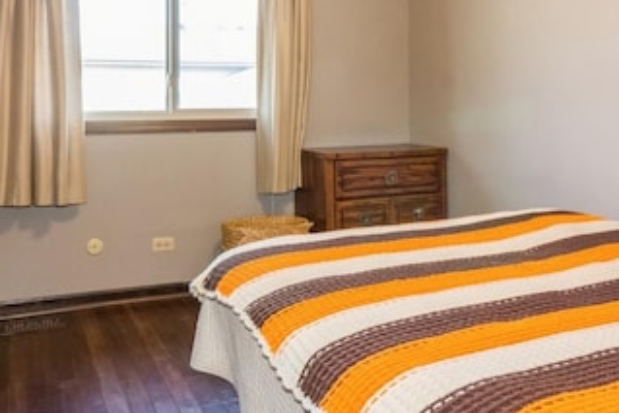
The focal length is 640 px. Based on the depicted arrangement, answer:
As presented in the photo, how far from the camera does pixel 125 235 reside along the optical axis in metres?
3.59

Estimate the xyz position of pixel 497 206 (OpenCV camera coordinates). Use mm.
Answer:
(1042, -12, 3570)

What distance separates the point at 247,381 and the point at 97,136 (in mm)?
2071

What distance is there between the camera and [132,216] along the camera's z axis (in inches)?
142

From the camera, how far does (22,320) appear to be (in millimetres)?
3347

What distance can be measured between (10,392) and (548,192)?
8.42 feet

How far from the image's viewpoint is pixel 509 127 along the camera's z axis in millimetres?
3407

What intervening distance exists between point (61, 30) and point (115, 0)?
1.44 feet

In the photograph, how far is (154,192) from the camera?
363 cm

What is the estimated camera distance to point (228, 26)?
3.75m

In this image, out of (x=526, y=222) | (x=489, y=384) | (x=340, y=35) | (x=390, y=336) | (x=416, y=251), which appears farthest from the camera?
(x=340, y=35)

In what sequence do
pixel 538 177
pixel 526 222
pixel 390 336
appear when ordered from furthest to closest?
pixel 538 177
pixel 526 222
pixel 390 336

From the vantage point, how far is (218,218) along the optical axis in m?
3.81

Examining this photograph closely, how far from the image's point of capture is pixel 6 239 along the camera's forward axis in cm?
335

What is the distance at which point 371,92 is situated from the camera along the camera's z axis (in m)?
4.13

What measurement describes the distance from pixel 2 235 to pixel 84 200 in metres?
0.45

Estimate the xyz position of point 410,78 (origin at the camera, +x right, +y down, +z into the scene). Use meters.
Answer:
(0.67, -0.86, 4.19)

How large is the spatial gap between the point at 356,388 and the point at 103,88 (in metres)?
2.80

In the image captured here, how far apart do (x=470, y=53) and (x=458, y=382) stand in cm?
287

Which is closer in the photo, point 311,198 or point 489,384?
point 489,384

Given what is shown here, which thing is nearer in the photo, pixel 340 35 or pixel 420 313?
pixel 420 313

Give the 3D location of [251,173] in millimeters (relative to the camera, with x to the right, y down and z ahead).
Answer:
(-352, -210, 3848)

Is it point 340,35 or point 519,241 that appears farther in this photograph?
point 340,35
